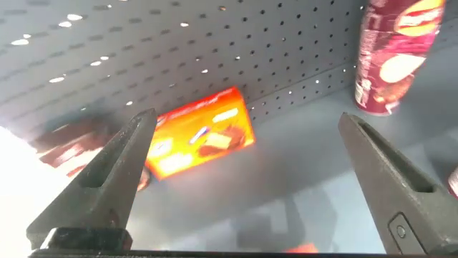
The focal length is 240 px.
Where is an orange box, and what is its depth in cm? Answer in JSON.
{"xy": [204, 140], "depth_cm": 37.3}
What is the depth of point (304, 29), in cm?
33.9
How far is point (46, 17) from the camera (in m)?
0.245
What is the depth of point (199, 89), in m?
0.358
